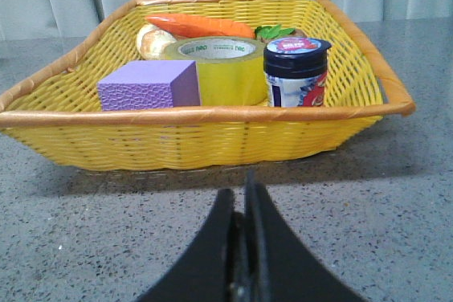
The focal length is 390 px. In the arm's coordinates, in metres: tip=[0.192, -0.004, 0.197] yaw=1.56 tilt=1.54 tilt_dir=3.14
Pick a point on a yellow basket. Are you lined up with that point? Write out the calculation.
Yellow basket: at (78, 125)
Spot straight below the gripper: below the picture
Offset right in the picture ~ -0.106 m
Offset up in the picture ~ 0.132 m
Picture right, in the arm's axes = (cos(yaw), sin(yaw)) = (cos(1.56), sin(1.56)) = (0.011, 1.000)
Picture up, in the arm's axes = (-sin(yaw), cos(yaw)) = (-1.000, 0.011)
Move = offset right * picture right + offset up * picture up = -0.106 * (0.011, 1.000) + 0.132 * (-1.000, 0.011) = (-0.133, -0.105) m
New position = tip + move = (0.192, -0.004) + (-0.133, -0.105) = (0.059, -0.109) m
Length of the move = sqrt((-0.133)**2 + (-0.105)**2) = 0.169 m
Lined up (within 0.02 m)? 0.169 >= 0.02, so no
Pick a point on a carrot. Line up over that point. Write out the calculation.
Carrot: at (185, 25)
Spot straight below the gripper: below the picture
Offset right in the picture ~ -0.071 m
Offset up in the picture ~ 0.407 m
Picture right, in the arm's axes = (cos(yaw), sin(yaw)) = (cos(1.56), sin(1.56)) = (0.011, 1.000)
Picture up, in the arm's axes = (-sin(yaw), cos(yaw)) = (-1.000, 0.011)
Move = offset right * picture right + offset up * picture up = -0.071 * (0.011, 1.000) + 0.407 * (-1.000, 0.011) = (-0.408, -0.067) m
New position = tip + move = (0.192, -0.004) + (-0.408, -0.067) = (-0.216, -0.071) m
Length of the move = sqrt((-0.408)**2 + (-0.067)**2) = 0.413 m
Lined up to begin with (within 0.02 m)? 0.413 >= 0.02, so no
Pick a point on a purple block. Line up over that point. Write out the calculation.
Purple block: at (140, 85)
Spot straight below the gripper: below the picture
Offset right in the picture ~ -0.076 m
Offset up in the picture ~ 0.178 m
Picture right, in the arm's axes = (cos(yaw), sin(yaw)) = (cos(1.56), sin(1.56)) = (0.011, 1.000)
Picture up, in the arm's axes = (-sin(yaw), cos(yaw)) = (-1.000, 0.011)
Move = offset right * picture right + offset up * picture up = -0.076 * (0.011, 1.000) + 0.178 * (-1.000, 0.011) = (-0.179, -0.074) m
New position = tip + move = (0.192, -0.004) + (-0.179, -0.074) = (0.013, -0.078) m
Length of the move = sqrt((-0.179)**2 + (-0.074)**2) = 0.194 m
Lined up to begin with (within 0.02 m)? 0.194 >= 0.02, so no
